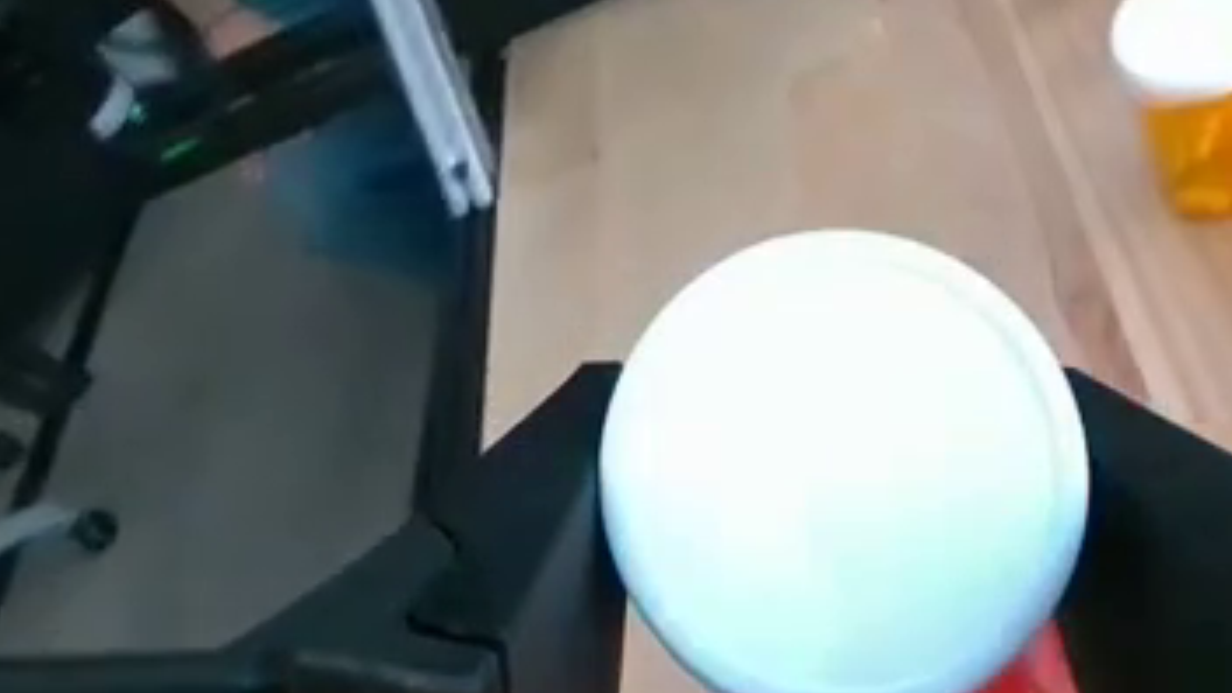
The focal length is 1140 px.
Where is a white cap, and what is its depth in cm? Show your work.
Position in the image: (841, 463)
Endpoints: (667, 305), (1016, 654)
Size in pixels = √((1016 - 667)² + (654 - 305)²) = 494 px
True size ≈ 3.5 cm
Distance from the camera = focal length · true size / size in pixels = 1140 · 3.5 / 494 = 8.1 cm
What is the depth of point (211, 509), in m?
1.71
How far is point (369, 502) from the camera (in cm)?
157.3
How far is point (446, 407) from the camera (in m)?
0.43
